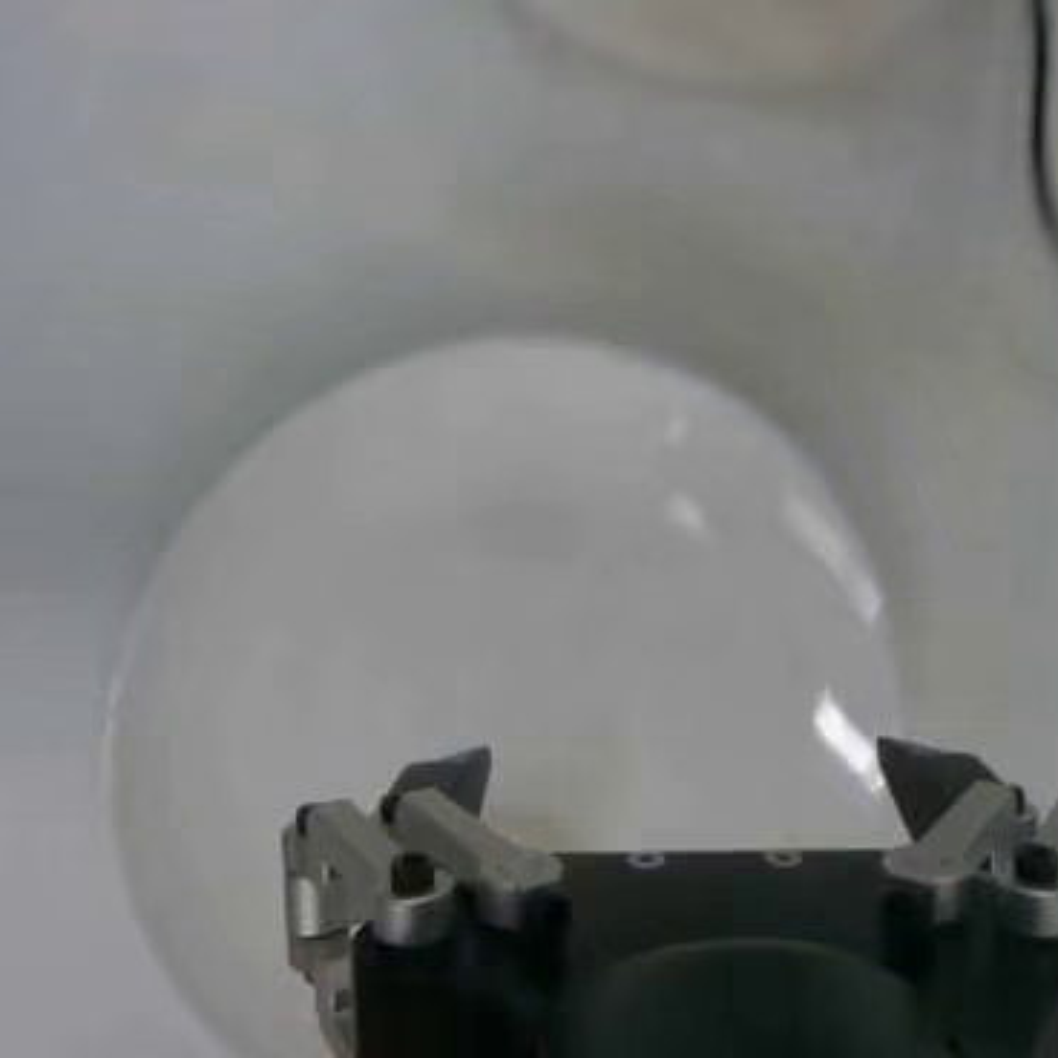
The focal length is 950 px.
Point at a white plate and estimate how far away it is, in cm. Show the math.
Location: (521, 556)
Edge pixels: (113, 795), (847, 527)
Span in the image = sqrt((847 - 113)^2 + (795 - 527)^2) = 781 px
Real span: about 30.2 cm
Depth = focal length * real span / span in the image = 950 * 30.2 / 781 = 36.7 cm
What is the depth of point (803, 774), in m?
0.426
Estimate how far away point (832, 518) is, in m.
0.406
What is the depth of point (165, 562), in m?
0.329
